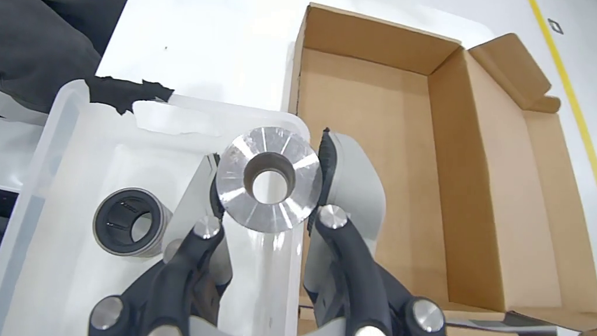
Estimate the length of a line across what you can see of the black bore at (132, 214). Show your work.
Actual span: about 5.0 cm
Endpoints: (120, 255), (140, 189)
Apparent span = sqrt((140 - 120)^2 + (255 - 189)^2) = 69 px
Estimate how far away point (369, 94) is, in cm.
37.2
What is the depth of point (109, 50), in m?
0.33
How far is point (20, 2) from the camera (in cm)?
39.4
